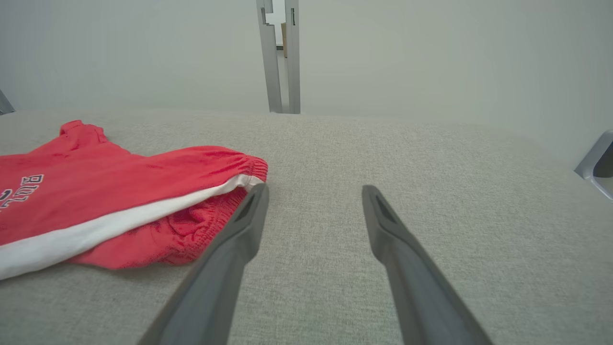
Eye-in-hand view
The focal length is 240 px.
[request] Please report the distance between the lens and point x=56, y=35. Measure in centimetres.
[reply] 63.3 cm
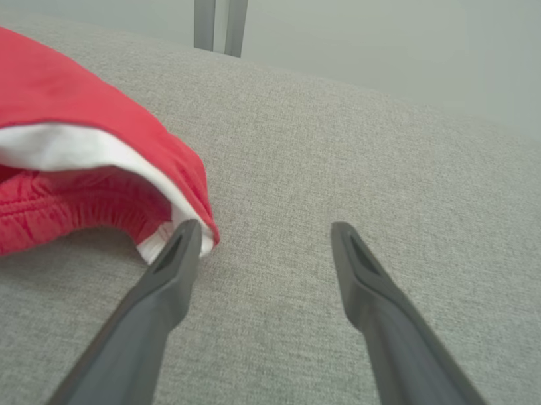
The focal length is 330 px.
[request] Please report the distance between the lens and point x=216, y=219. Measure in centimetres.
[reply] 16.9 cm
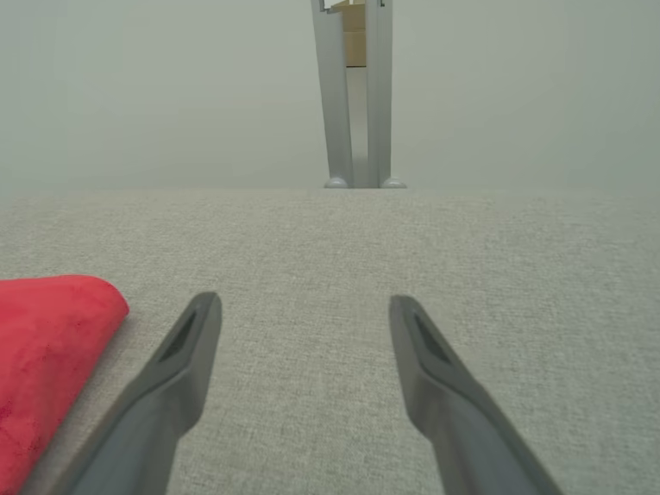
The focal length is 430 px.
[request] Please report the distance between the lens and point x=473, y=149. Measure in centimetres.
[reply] 61.9 cm
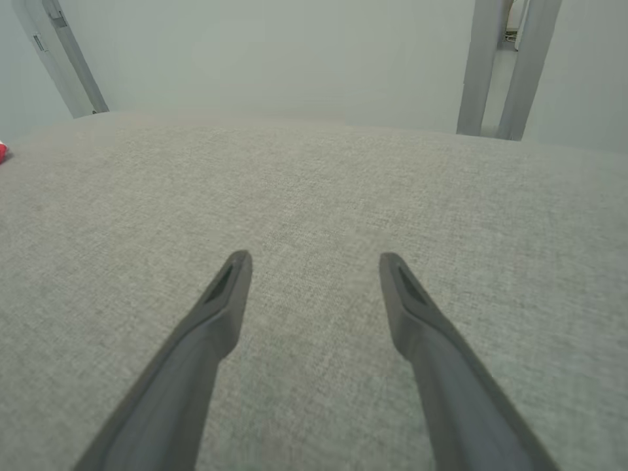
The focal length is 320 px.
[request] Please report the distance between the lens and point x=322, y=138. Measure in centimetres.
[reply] 26.2 cm
